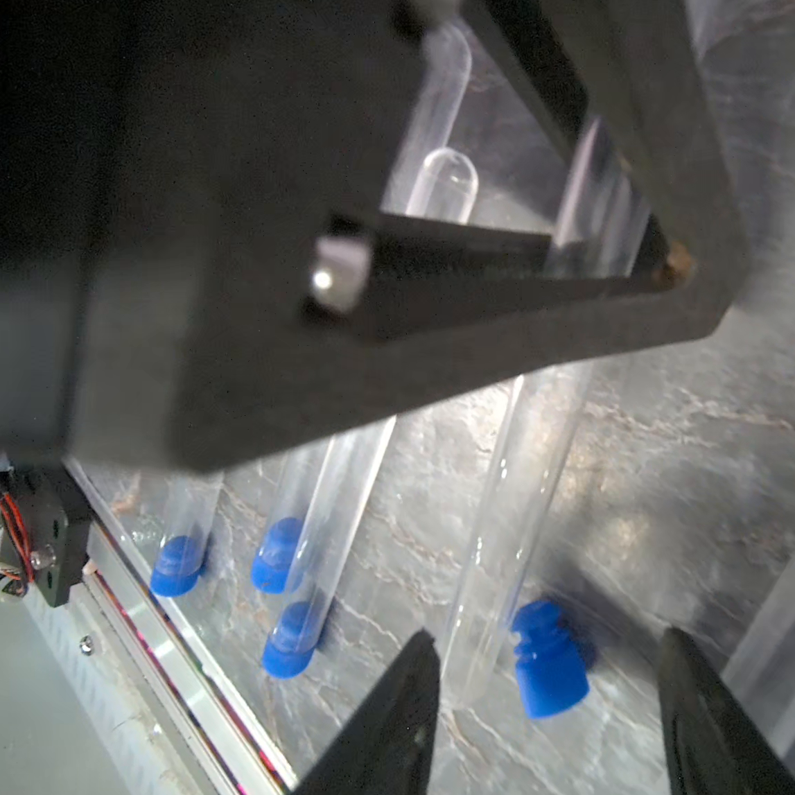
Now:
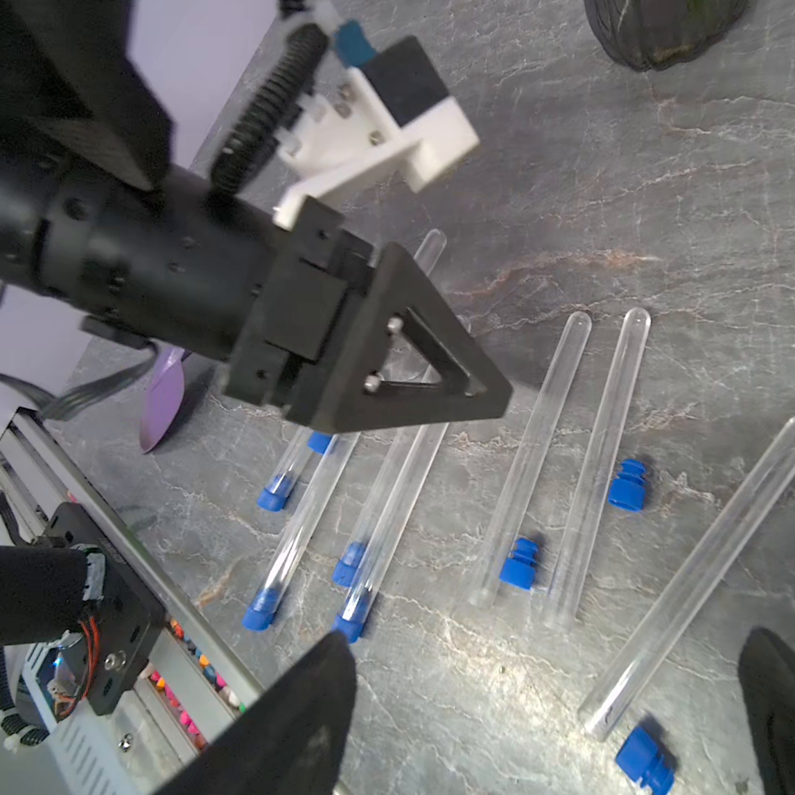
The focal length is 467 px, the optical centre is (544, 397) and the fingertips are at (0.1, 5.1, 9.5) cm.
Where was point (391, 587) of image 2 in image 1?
[352, 598]
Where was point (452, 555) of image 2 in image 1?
[449, 589]
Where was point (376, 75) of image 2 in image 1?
out of view
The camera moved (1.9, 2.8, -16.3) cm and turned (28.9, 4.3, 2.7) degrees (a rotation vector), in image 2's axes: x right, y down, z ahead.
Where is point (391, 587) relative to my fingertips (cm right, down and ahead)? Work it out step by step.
In image 1: (352, 598)
Lens distortion: small
Without the rotation = (352, 598) rotated by (-28.9, -4.3, -2.7) degrees = (217, 1042)
Disparity in y = 1042 − 587 = 455 px
Pixels from centre = 1042 − 397 = 645 px
Depth = (focal length × move down − pixels from centre × move ahead) / disparity = (467 × 2.8 − 645 × (-16.3)) / 455 = (1307.6 − (-10513.5)) / 455 = 11821.1 / 455 = 26.0 cm
Right of the camera ≈ -8.5 cm
Down from the camera ≈ 9.9 cm
From the fingertips = (right, down, depth) − fingertips = (-8.5, 9.9, 26.0) − (0.1, 5.1, 9.5) = (-8.6, 4.8, 16.5) cm
Between the fingers? no
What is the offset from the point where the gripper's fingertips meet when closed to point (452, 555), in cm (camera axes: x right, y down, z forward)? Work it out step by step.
In image 1: (449, 589)
Lens distortion: small
Without the rotation = (449, 589) rotated by (-28.9, -4.3, -2.7) degrees = (376, 1000)
Disparity in y = 1000 − 555 = 445 px
Pixels from centre = 1000 − 397 = 603 px
Depth = (focal length × move down − pixels from centre × move ahead) / disparity = (467 × 2.8 − 603 × (-16.3)) / 445 = (1307.6 − (-9828.9)) / 445 = 11136.5 / 445 = 25.0 cm
Right of the camera ≈ -4.9 cm
Down from the camera ≈ 7.9 cm
From the fingertips = (right, down, depth) − fingertips = (-4.9, 7.9, 25.0) − (0.1, 5.1, 9.5) = (-5.0, 2.8, 15.5) cm
Between the fingers? no
